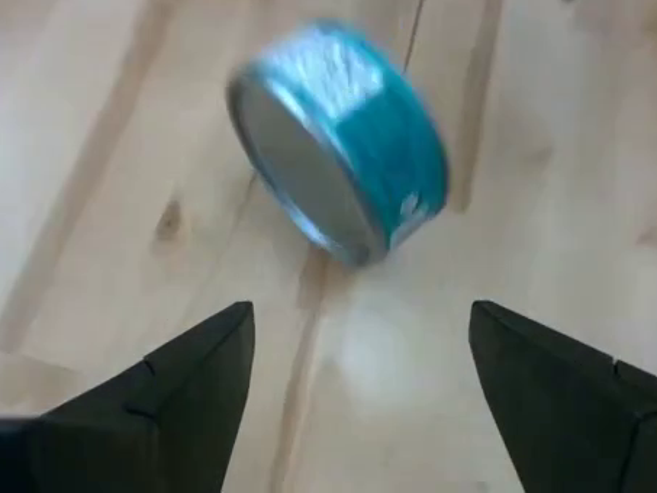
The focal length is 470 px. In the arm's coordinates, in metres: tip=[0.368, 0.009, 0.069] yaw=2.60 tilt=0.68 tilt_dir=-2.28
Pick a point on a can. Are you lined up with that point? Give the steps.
Can: at (337, 131)
Going straight down, the gripper lands at: (321, 350)
Gap right in the image ≈ -0.006 m (measured parallel to the ground, though from here the point appears right of the landing spot)
Gap up in the image ≈ 0.051 m
Image right, in the arm's axes = (cos(yaw), sin(yaw)) = (cos(2.60), sin(2.60)) = (-0.857, 0.516)
Image up, in the arm's axes = (-sin(yaw), cos(yaw)) = (-0.516, -0.857)
Move = gap right · image right + gap up · image up = -0.006 · (-0.857, 0.516) + 0.051 · (-0.516, -0.857) = (-0.021, -0.047) m
Goal = tip + move = (0.368, 0.009) + (-0.021, -0.047) = (0.347, -0.038) m
Distance to move = √((-0.021)² + (-0.047)²) = 0.051 m
Lined up (within 0.02 m)? 0.051 ≥ 0.02, so no
